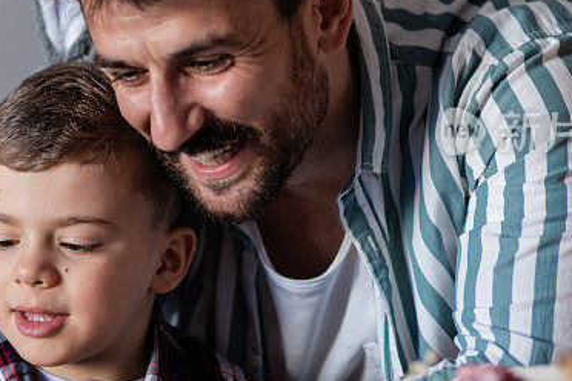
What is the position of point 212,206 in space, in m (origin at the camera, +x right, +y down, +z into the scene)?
(-0.07, 0.02, 1.37)

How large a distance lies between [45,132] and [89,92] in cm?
8

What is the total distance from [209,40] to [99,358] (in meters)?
0.38

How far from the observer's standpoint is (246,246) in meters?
1.50

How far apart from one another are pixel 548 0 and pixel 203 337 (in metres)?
0.53

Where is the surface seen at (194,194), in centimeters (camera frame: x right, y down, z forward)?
(-9, 0, 137)

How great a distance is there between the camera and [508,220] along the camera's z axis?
51.5 inches

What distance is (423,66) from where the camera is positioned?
1464 millimetres

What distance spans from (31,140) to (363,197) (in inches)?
13.6

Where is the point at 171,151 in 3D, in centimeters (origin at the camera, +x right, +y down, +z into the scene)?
(-11, -4, 131)

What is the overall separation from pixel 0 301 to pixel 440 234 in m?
0.45

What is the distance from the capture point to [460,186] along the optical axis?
55.2 inches

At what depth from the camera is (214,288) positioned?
1558 millimetres

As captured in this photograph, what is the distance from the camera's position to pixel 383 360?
1.44m

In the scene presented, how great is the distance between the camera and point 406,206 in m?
1.45

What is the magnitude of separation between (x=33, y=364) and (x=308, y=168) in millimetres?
363

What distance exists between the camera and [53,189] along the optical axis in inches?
52.8

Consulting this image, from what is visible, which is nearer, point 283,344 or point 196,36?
point 196,36

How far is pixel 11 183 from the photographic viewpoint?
1349mm

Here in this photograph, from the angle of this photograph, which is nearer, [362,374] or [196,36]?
[196,36]

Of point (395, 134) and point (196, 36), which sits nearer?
point (196, 36)
